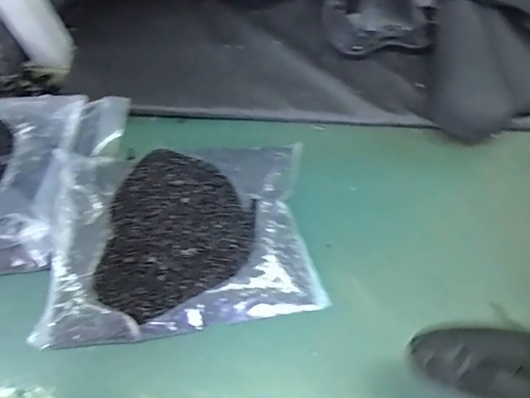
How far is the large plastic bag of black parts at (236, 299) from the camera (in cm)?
53.3
